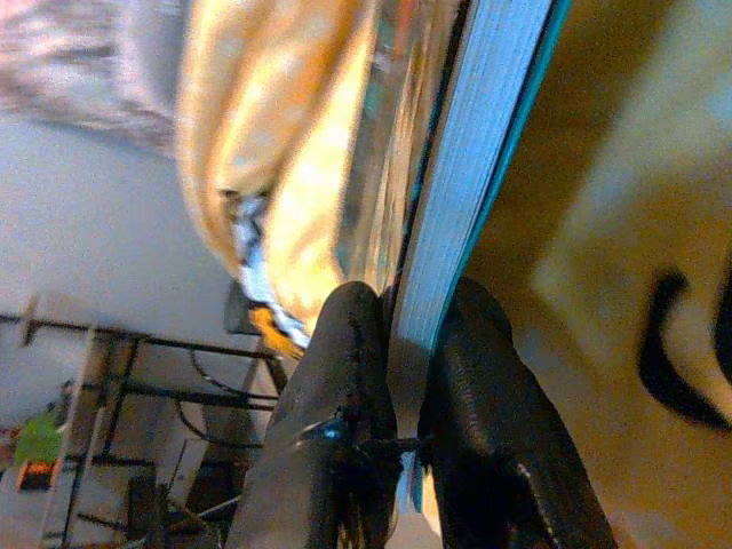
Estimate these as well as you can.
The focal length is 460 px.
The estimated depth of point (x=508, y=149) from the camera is 2 inches.
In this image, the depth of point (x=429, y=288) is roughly 3 inches.
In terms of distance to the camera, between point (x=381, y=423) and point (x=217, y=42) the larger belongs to point (x=217, y=42).
